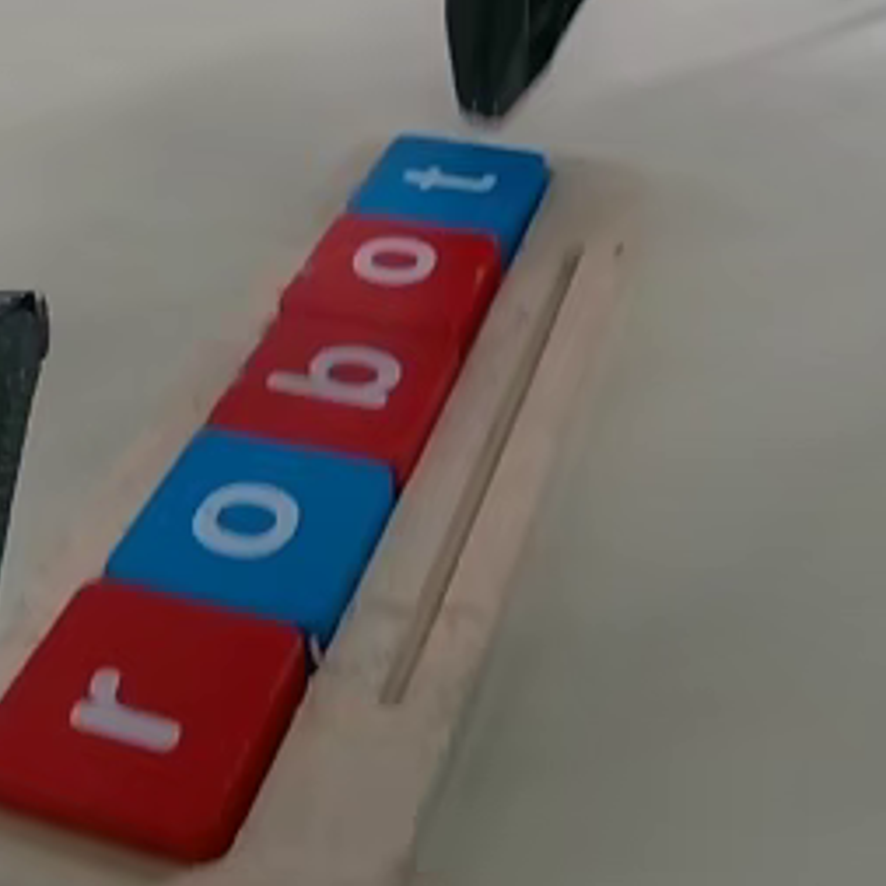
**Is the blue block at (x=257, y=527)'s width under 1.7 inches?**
yes

